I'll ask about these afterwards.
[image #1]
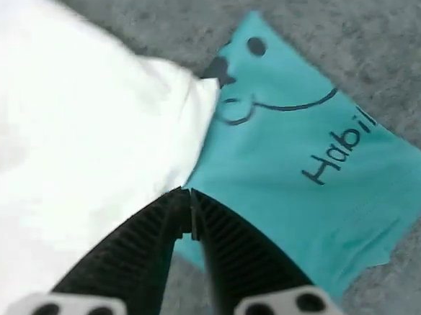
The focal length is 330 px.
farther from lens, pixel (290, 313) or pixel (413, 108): pixel (413, 108)
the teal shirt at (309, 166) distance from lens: 19.5 cm
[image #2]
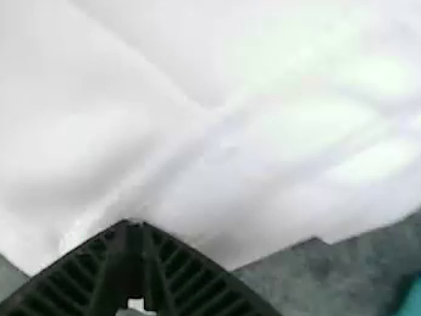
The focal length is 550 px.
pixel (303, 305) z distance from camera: 16.0 cm
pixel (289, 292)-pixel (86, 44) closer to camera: pixel (86, 44)
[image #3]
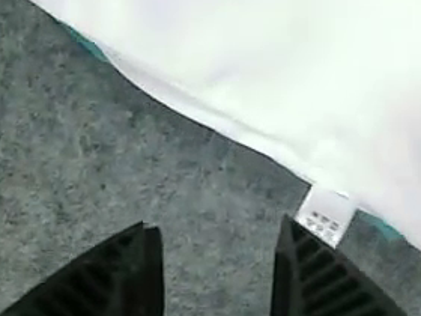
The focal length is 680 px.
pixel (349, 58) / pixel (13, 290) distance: 15.1 cm
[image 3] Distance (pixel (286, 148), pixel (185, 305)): 9.7 cm
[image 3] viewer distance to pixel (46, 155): 23.6 cm
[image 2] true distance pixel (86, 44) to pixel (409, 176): 8.3 cm
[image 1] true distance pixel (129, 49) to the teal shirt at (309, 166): 12.5 cm
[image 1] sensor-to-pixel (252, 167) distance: 19.2 cm
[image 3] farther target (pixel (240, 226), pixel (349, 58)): pixel (240, 226)
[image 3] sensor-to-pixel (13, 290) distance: 25.4 cm
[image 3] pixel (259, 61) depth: 18.7 cm
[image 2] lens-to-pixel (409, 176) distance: 13.7 cm
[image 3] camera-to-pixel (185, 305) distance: 26.6 cm
